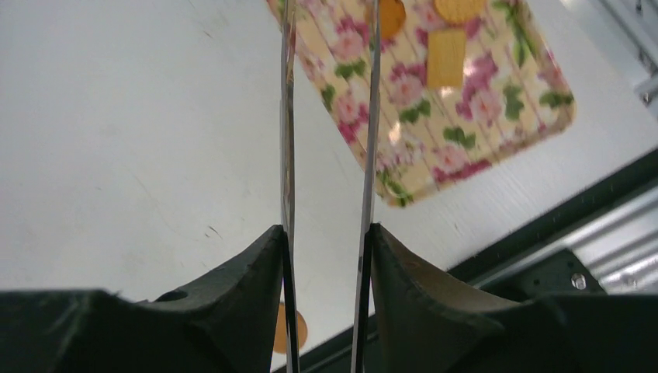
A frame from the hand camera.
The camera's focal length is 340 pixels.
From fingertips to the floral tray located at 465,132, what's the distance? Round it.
27 centimeters
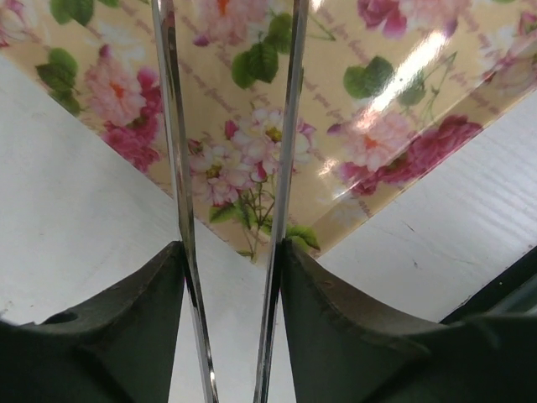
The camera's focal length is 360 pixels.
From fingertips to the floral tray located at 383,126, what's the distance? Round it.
9 centimeters
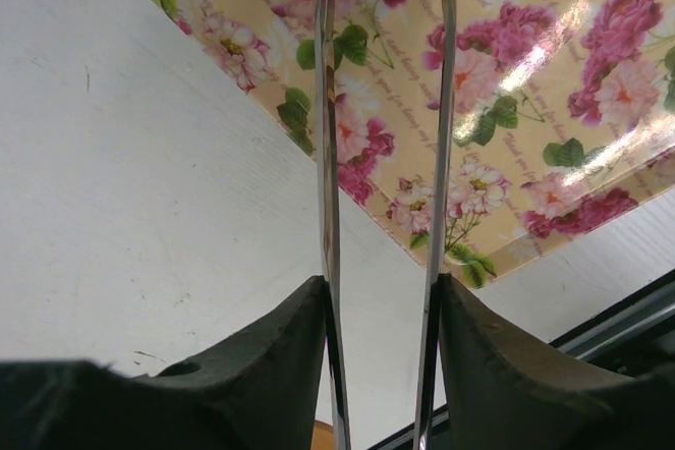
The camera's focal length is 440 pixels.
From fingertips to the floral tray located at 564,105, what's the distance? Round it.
14 centimeters
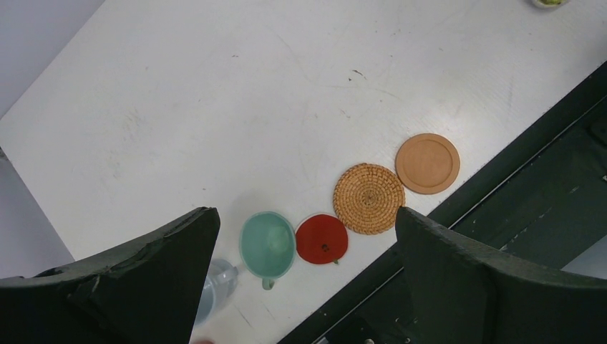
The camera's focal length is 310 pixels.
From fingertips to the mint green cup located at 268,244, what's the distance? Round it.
37 centimeters
